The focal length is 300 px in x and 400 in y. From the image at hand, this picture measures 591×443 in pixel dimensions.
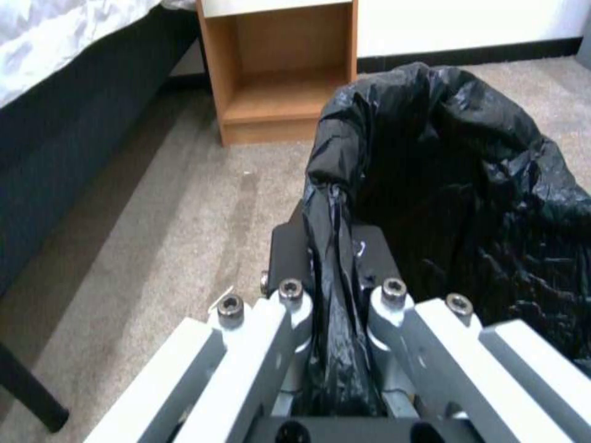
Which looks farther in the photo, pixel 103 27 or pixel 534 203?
pixel 103 27

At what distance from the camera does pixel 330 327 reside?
9.2 centimetres

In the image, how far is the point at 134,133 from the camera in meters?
1.048

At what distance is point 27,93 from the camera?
0.385 m

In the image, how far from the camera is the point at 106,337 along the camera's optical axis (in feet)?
1.810

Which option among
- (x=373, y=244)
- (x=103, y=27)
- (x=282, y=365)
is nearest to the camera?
(x=282, y=365)

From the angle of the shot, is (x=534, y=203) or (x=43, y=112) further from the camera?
(x=43, y=112)

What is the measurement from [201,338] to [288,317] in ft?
0.081

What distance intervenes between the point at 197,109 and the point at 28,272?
64.8cm

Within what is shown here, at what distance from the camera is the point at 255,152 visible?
0.898 metres

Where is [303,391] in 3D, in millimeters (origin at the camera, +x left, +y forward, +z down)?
(-3, 96, 41)

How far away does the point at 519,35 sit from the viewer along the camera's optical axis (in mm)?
1091

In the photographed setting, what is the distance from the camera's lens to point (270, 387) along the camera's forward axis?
78 mm

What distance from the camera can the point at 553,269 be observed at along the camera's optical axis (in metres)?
0.189

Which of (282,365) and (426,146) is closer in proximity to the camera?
(282,365)

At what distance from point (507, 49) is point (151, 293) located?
1335 millimetres

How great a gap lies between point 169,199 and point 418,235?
2.367ft

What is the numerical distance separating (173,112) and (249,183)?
513 mm

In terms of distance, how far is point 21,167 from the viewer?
382mm

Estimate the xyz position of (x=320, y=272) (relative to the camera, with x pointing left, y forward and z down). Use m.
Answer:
(-0.009, 0.102, 0.013)

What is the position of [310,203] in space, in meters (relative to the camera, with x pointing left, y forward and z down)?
(-0.007, 0.118, -0.005)

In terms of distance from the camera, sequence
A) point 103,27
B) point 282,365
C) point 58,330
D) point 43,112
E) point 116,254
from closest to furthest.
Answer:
point 282,365, point 43,112, point 103,27, point 58,330, point 116,254

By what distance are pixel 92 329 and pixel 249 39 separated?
0.834 m
